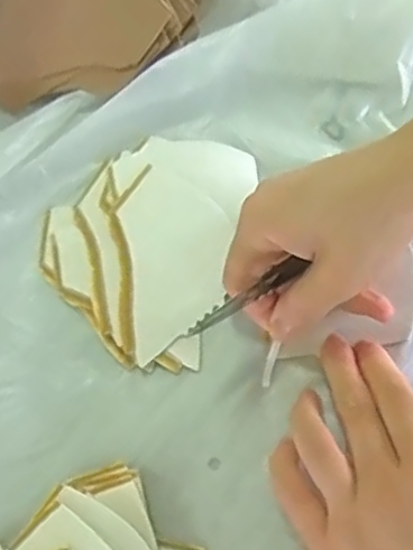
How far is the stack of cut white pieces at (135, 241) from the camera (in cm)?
36.4
